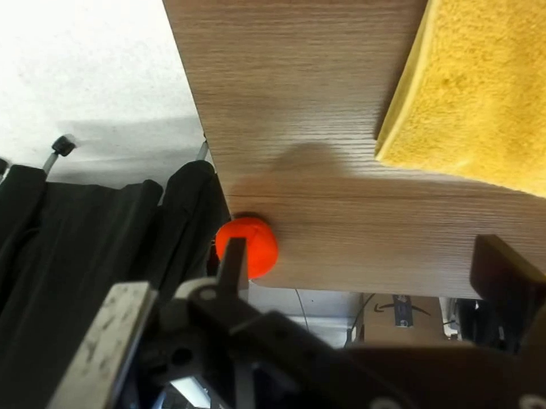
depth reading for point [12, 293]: 104.7 centimeters
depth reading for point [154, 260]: 99.3 centimeters
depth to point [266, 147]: 29.4 centimeters
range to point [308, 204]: 33.3 centimeters
